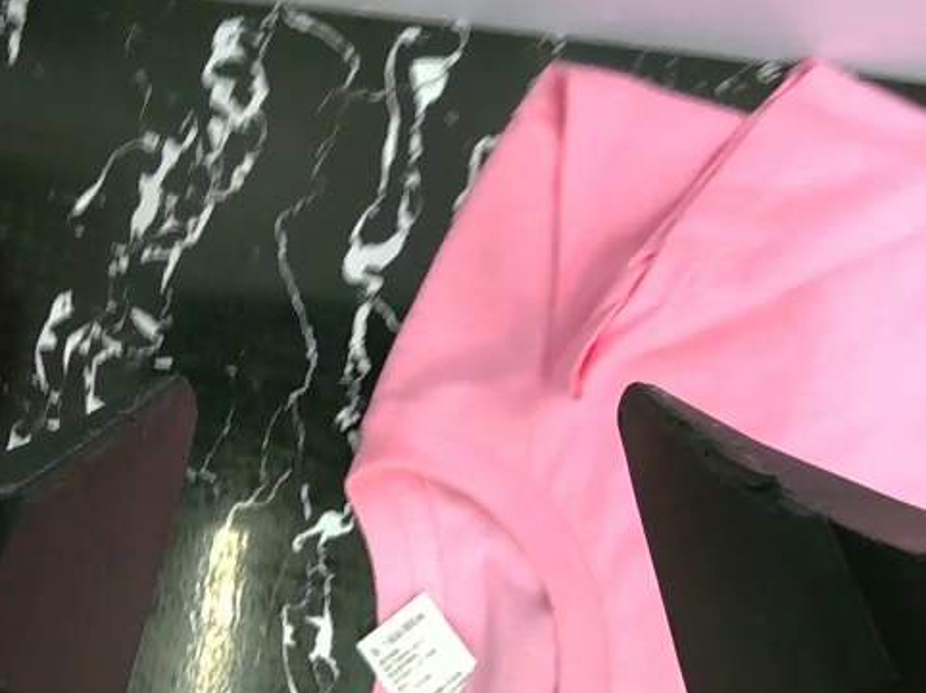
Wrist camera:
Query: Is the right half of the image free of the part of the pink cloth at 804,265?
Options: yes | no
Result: no
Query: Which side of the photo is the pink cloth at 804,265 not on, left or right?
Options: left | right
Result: left
